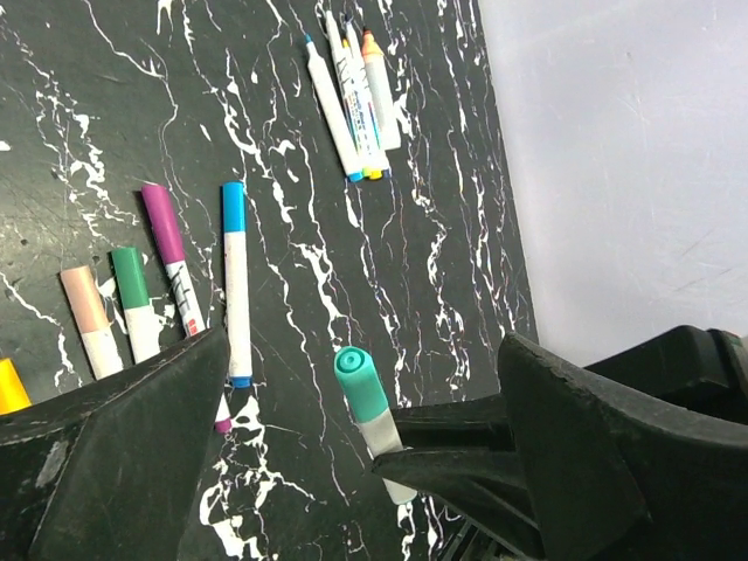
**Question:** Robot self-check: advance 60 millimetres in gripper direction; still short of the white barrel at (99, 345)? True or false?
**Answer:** false

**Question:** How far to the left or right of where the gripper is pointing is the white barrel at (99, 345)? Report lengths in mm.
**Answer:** From here, 123 millimetres to the left.

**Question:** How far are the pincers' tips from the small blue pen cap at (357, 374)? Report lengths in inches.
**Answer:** About 0.4 inches straight-line.

